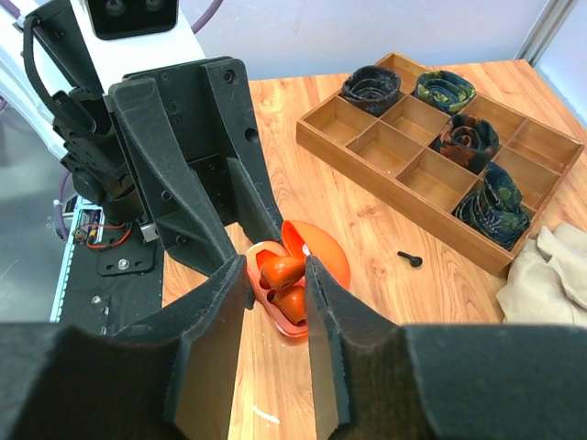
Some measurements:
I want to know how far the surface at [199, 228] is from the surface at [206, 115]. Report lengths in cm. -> about 6.5 cm
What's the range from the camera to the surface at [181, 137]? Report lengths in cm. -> about 19.9 cm
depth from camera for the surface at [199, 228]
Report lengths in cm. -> about 18.7 cm
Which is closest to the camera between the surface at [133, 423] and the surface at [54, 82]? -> the surface at [133, 423]
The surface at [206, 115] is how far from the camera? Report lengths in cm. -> about 20.2 cm
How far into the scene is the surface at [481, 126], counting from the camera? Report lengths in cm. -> about 52.1 cm
